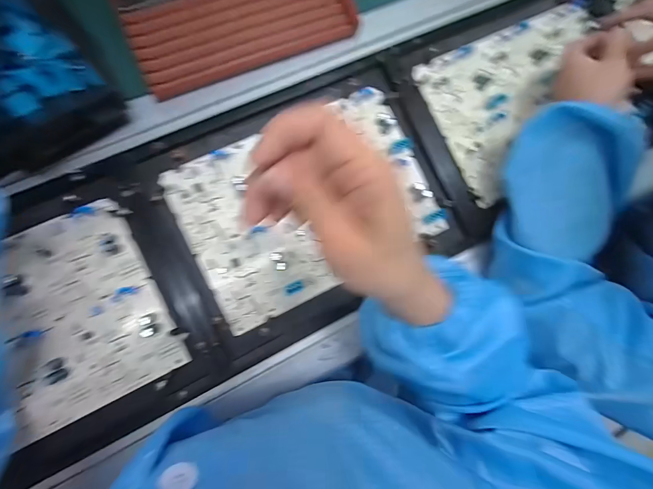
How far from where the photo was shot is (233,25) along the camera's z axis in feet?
1.07

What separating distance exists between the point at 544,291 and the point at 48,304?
48.0 cm

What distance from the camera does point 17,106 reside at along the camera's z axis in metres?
0.27

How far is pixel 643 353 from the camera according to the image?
0.25m

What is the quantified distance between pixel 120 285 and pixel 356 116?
0.31 metres

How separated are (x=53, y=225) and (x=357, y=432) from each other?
33.8 centimetres

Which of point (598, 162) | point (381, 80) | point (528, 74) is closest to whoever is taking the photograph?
point (598, 162)

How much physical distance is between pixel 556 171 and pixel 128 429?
496 millimetres

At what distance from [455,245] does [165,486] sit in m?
0.34

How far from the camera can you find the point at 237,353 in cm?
31.2

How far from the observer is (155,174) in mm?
315

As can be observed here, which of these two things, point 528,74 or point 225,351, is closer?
point 225,351

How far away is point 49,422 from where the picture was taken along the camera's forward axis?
0.29m

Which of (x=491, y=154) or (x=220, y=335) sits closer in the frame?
(x=220, y=335)

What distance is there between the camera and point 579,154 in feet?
0.95

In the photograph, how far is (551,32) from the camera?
15.25 inches

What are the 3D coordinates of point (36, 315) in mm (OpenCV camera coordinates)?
(-281, 69, 293)

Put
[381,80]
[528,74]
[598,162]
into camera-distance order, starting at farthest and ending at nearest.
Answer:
[528,74], [381,80], [598,162]

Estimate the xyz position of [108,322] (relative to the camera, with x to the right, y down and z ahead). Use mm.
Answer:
(-218, 78, 302)

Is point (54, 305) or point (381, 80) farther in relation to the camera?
point (381, 80)

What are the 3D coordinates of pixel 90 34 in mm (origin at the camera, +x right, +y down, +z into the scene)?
(-242, -215, 309)

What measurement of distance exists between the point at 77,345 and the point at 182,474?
0.20m

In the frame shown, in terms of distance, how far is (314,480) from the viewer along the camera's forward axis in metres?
0.17
